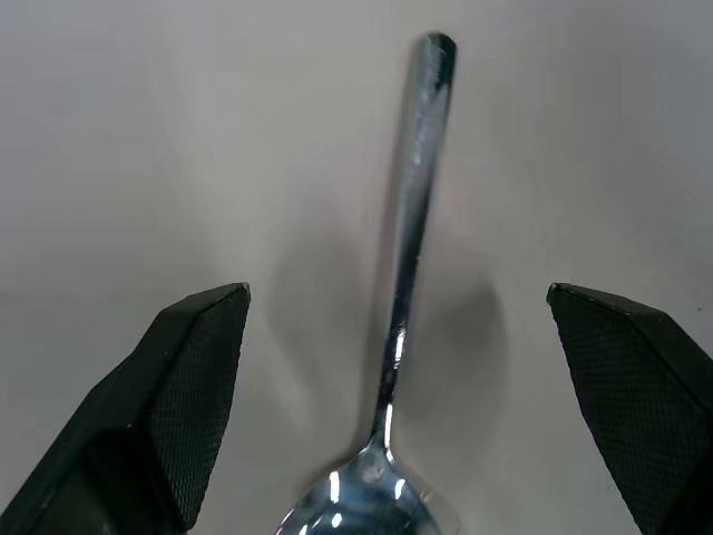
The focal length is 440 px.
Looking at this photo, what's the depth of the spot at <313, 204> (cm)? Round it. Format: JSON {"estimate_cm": 11}
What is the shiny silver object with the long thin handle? It is a metal spoon.
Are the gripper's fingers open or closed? The gripper's fingers are open, with a wide gap between them.
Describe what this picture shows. A shiny metal spoon lies on a plain pale surface, with its bowl partly cut off at the bottom of the picture and a black gripper finger on either side.
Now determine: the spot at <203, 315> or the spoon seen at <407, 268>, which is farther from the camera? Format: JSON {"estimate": "spoon seen at <407, 268>"}
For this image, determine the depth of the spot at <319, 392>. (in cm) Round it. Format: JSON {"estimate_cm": 11}
